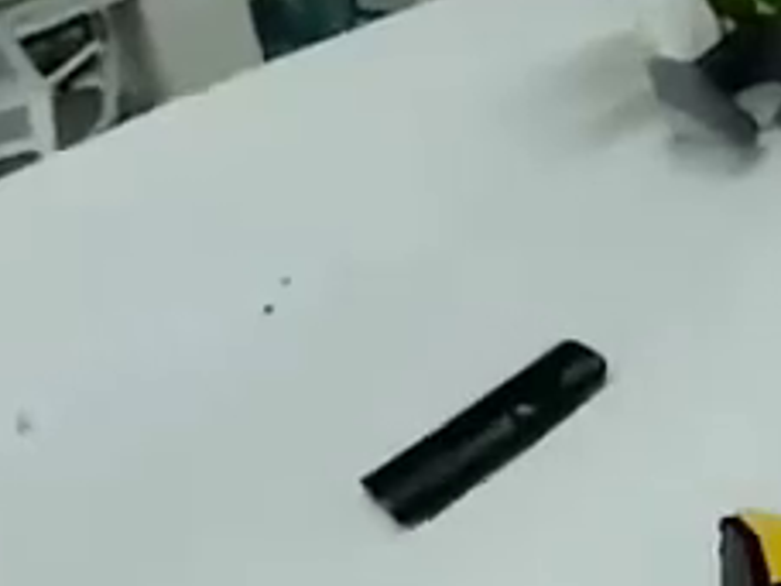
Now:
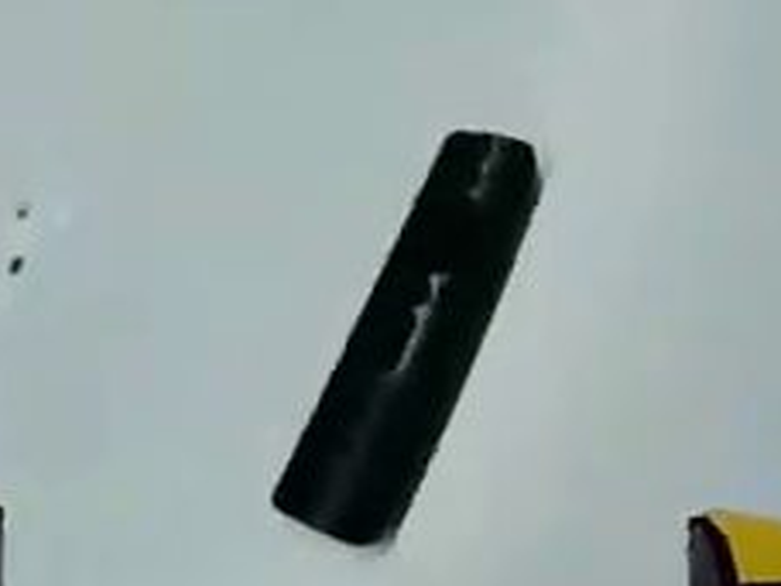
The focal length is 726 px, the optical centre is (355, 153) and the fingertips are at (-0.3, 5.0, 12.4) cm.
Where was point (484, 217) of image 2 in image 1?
[564, 388]
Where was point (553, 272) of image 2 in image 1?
[592, 438]
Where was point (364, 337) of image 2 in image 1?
[464, 420]
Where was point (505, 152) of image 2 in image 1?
[593, 361]
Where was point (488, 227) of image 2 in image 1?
[563, 394]
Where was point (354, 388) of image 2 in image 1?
[444, 442]
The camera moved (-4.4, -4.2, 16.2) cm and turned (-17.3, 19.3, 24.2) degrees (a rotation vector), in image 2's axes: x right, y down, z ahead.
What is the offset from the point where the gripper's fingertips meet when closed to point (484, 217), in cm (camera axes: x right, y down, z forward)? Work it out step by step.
Match in image 1: (564, 388)
Lens distortion: too large to triangulate
Estimated depth ≈ 25.1 cm
Right of the camera = (x - centre x) * depth / focal length = (484 - 355) * 25.1 / 726 = 4.5 cm
Down from the camera = (y - centre y) * depth / focal length = (217 - 153) * 25.1 / 726 = 2.2 cm
From the fingertips = (right, down, depth) - fingertips = (4.5, 2.2, 25.1) - (-0.3, 5.0, 12.4) = (4.8, -2.8, 12.7) cm
Between the fingers? no
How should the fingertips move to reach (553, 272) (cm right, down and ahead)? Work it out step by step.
Match in image 1: (592, 438)
Lens distortion: too large to triangulate
Estimated depth ≈ 23.8 cm
Right of the camera ≈ 6.7 cm
Down from the camera ≈ 4.0 cm
From the fingertips = (right, down, depth) - fingertips = (6.7, 4.0, 23.8) - (-0.3, 5.0, 12.4) = (7.0, -1.0, 11.4) cm
Between the fingers? no
